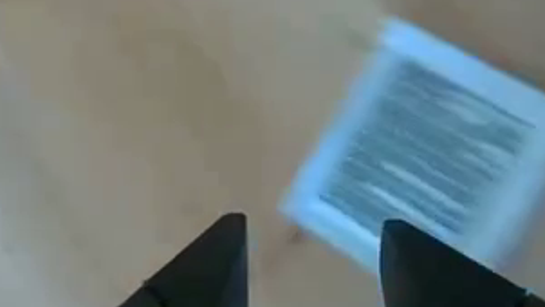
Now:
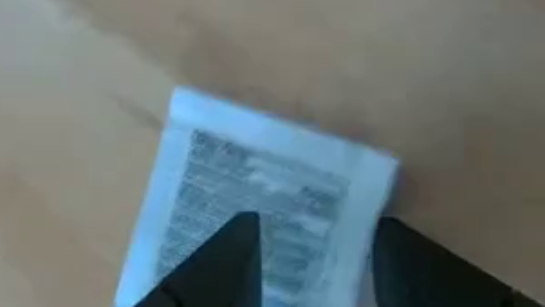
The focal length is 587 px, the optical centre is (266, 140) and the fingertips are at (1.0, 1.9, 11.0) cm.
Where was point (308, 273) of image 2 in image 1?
[482, 193]
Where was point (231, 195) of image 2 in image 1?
[428, 118]
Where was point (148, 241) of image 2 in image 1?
[338, 142]
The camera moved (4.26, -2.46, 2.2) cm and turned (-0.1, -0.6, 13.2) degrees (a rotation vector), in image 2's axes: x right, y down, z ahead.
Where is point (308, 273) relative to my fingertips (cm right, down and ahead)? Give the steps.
Match in image 1: (482, 193)
Lens distortion: small
Corrected for the turn = (482, 193) rotated by (0.1, 0.6, -13.2) degrees = (495, 141)
Disparity in x = 495 - 308 = 187 px
Pixels from centre = 495 - 266 = 229 px
Depth = (focal length * move right - pixels from centre * move ahead) / disparity = (587 * 4.26 - 229 * 2.2) / 187 = (2500.62 - 503.8) / 187 = 1996.82 / 187 = 10.7 cm
Right of the camera = (x - centre x) * depth / focal length = (308 - 266) * 10.7 / 587 = 0.8 cm
Down from the camera = (y - centre y) * depth / focal length = (273 - 140) * 10.7 / 587 = 2.4 cm
From the fingertips = (right, down, depth) - fingertips = (0.8, 2.4, 10.7) - (1.0, 1.9, 11.0) = (-0.2, 0.5, -0.3) cm
Between the fingers? yes
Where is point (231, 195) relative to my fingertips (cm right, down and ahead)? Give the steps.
Match in image 1: (428, 118)
Lens distortion: small
Corrected for the turn = (428, 118) rotated by (0.1, 0.6, -13.2) degrees = (425, 80)
Disparity in x = 425 - 231 = 194 px
Pixels from centre = 425 - 266 = 159 px
Depth = (focal length * move right - pixels from centre * move ahead) / disparity = (587 * 4.26 - 159 * 2.2) / 194 = (2500.62 - 349.8) / 194 = 2150.82 / 194 = 11.1 cm
Right of the camera = (x - centre x) * depth / focal length = (231 - 266) * 11.1 / 587 = -0.7 cm
Down from the camera = (y - centre y) * depth / focal length = (195 - 140) * 11.1 / 587 = 1.0 cm
From the fingertips = (right, down, depth) - fingertips = (-0.7, 1.0, 11.1) - (1.0, 1.9, 11.0) = (-1.7, -0.9, 0.1) cm
Between the fingers? yes
